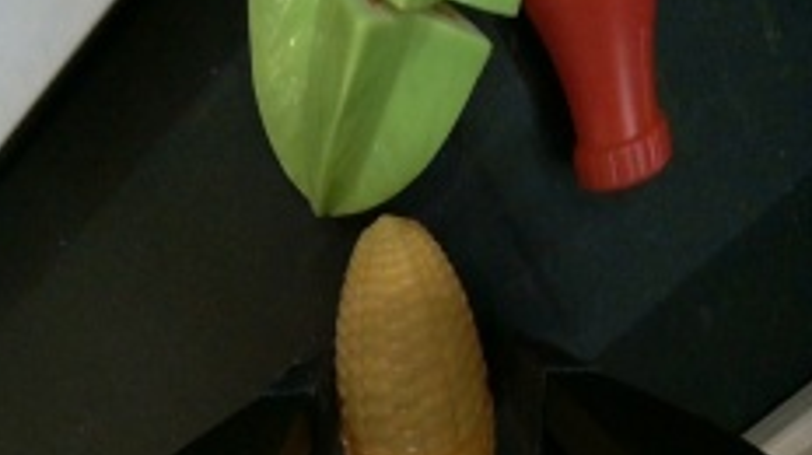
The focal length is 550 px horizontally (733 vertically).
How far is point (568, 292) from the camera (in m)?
0.156
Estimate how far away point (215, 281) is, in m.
0.154
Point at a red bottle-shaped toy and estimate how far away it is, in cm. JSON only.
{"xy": [600, 29], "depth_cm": 11.7}
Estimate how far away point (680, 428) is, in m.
0.091
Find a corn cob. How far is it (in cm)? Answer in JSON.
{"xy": [421, 414], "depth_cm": 12.7}
